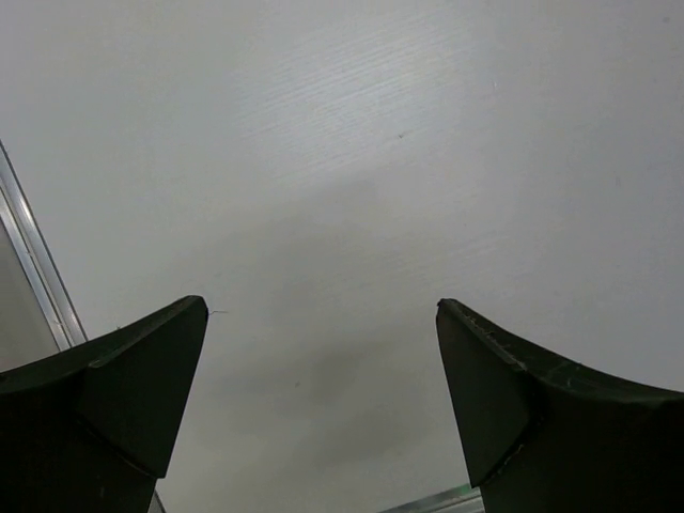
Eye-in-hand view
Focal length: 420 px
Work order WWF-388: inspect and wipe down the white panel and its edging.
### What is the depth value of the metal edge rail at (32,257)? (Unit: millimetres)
The metal edge rail at (32,257) has a depth from the camera of 352 millimeters.

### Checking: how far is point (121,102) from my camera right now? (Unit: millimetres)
From the viewpoint of this photo, point (121,102) is 329 millimeters away.

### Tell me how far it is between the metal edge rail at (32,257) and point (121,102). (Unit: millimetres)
The segment joining the metal edge rail at (32,257) and point (121,102) has a length of 152 millimeters.

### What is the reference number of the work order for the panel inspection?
The work order reference number is WWF-388.

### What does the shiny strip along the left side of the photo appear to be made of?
Silver-coloured metal

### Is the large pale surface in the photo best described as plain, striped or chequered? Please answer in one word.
Plain

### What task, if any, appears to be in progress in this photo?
No definite task is evident, as the open gripper is merely positioned over a white surface with nothing in its grasp.

